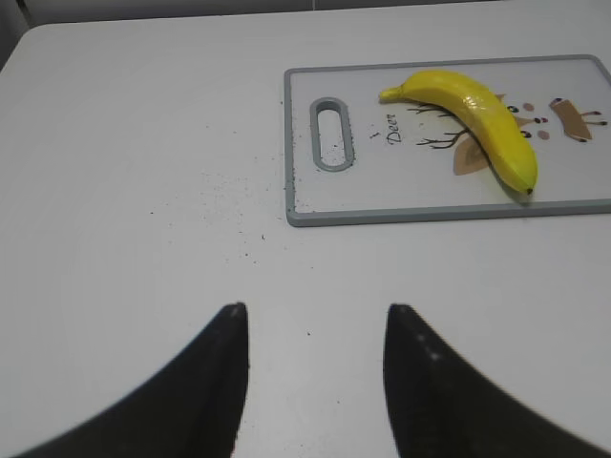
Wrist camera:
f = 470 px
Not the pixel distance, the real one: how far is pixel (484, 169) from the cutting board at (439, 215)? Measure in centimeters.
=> 7.0 centimeters
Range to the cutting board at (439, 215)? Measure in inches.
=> 16.1 inches
